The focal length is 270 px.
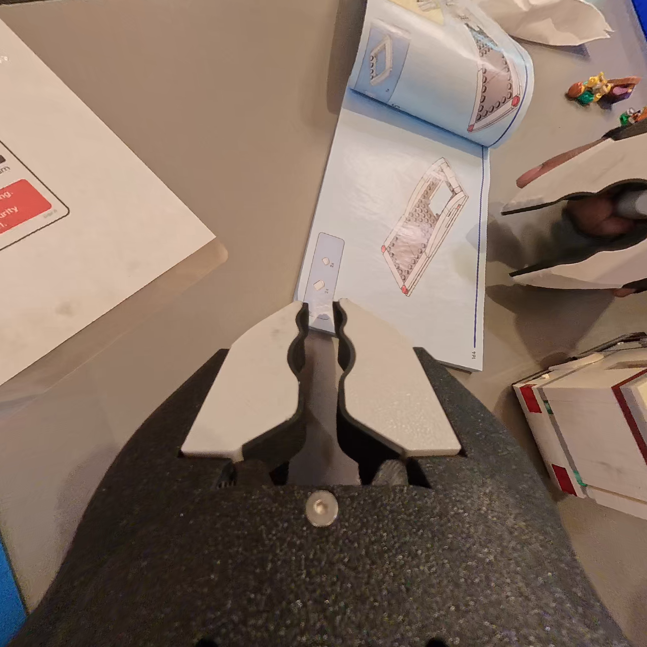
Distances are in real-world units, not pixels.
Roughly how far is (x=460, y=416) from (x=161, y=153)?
0.20 metres

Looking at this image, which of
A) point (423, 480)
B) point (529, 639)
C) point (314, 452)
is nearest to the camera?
point (529, 639)

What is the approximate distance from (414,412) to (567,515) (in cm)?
19.3

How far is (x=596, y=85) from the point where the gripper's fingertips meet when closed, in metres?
0.39

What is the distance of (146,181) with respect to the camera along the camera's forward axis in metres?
0.15

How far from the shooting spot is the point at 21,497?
4.33 inches

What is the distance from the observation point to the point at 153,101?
0.538 ft

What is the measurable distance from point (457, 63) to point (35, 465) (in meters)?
0.32

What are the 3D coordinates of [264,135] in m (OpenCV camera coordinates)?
(-0.039, -0.124, 0.179)

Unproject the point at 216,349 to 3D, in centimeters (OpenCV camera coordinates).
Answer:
(-5.6, 1.4, 14.2)

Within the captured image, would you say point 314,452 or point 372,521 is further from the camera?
point 314,452

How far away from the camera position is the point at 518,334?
0.20m

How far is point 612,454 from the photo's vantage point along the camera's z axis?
135 mm

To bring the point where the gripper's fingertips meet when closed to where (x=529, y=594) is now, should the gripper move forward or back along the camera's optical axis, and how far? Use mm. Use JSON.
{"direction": "back", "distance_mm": 104}

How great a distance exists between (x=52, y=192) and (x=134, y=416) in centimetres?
12.1

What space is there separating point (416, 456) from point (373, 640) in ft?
0.11

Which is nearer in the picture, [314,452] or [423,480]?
[423,480]

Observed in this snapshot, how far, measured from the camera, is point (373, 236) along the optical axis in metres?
0.18

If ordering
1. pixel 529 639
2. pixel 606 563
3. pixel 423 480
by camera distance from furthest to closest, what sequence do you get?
pixel 606 563
pixel 423 480
pixel 529 639

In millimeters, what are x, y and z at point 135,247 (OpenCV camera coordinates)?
(-99, -40, 143)

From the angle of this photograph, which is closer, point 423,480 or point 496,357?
point 423,480

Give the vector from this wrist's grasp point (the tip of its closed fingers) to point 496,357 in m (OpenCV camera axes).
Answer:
(0.120, 0.033, 0.043)

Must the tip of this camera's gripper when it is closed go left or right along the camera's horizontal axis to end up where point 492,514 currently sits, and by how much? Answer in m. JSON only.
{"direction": "right", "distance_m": 0.033}

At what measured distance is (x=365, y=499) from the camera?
5.1 cm

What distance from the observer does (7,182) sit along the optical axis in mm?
134

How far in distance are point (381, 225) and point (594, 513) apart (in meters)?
0.24

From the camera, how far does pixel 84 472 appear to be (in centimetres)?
11.7
